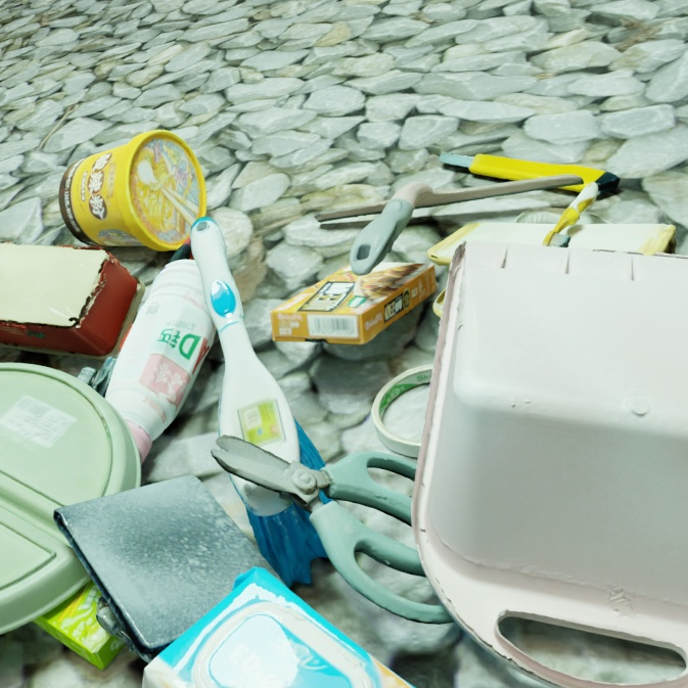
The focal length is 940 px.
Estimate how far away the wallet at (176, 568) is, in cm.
55.2
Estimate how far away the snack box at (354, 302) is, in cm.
72.9
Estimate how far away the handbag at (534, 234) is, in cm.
72.2
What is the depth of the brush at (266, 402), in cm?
66.3
